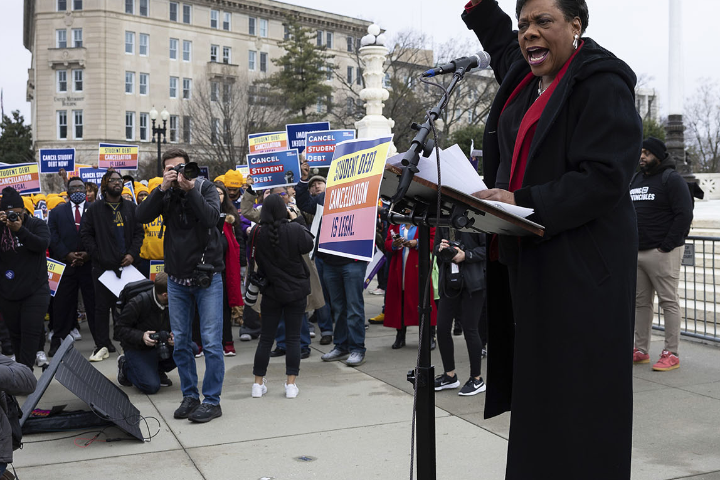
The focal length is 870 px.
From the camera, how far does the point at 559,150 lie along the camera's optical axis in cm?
301

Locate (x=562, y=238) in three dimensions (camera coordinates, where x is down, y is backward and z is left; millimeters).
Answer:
(-6, -2937, -693)

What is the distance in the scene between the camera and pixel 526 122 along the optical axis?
3134 mm

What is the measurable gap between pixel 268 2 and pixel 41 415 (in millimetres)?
71015

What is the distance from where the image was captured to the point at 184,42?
7105 centimetres

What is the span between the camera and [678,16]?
90.6 feet

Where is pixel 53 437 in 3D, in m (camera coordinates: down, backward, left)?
(1.48, -6.68, 2.29)

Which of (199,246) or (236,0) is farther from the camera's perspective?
(236,0)

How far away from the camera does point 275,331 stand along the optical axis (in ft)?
26.0

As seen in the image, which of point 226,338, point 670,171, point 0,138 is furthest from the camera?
point 0,138

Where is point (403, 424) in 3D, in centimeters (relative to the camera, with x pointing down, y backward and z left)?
(144, -678, -34)

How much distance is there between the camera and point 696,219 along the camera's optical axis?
1639cm

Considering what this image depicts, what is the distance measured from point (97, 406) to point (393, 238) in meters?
3.94

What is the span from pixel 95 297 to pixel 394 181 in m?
8.05

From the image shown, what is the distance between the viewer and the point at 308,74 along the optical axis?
5079 cm

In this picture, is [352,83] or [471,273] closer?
[471,273]

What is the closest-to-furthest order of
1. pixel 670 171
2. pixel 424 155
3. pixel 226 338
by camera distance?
pixel 424 155
pixel 670 171
pixel 226 338

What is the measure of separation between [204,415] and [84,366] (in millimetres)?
1051

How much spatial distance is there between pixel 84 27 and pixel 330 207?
68.9 meters

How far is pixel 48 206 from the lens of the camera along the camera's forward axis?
13.7m

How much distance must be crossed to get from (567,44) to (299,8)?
75274 millimetres

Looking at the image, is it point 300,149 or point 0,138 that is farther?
point 0,138

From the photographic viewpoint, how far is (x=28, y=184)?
12.1 meters
